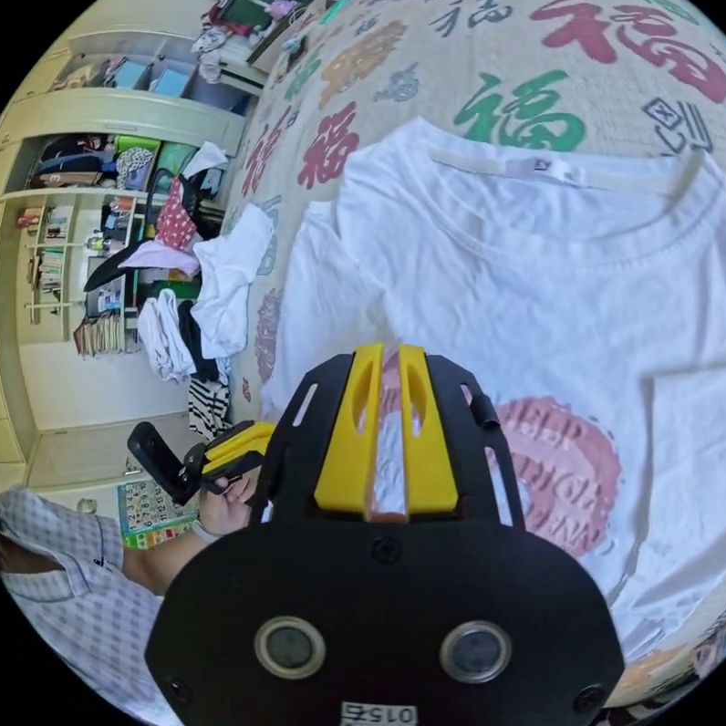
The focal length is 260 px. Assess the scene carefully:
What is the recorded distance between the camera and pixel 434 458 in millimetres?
70

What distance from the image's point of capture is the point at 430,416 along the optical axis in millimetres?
82

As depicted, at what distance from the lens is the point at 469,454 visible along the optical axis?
6.9cm

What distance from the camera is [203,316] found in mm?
404

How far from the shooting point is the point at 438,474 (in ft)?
0.214

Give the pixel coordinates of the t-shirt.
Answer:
[534, 274]

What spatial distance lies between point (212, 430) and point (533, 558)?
688mm

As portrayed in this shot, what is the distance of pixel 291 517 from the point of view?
57 mm

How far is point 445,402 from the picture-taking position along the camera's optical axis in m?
0.086

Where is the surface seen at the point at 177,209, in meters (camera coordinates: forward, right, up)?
(0.808, -0.793, 0.626)

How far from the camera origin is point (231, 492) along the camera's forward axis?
10.17 inches

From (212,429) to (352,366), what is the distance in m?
0.619

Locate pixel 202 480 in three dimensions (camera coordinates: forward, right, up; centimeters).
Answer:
(23.1, -17.2, -12.4)

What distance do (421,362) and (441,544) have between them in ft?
0.242
